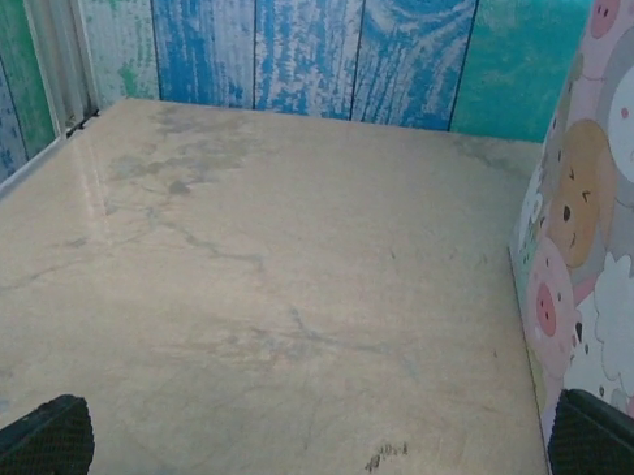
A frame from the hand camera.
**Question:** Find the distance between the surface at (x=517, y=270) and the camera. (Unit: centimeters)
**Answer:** 29.7cm

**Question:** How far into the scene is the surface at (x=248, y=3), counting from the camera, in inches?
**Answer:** 17.7in

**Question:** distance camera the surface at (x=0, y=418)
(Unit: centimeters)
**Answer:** 20.9cm

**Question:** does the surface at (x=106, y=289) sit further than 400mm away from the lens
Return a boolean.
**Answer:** false

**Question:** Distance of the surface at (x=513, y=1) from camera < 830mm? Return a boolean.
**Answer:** true

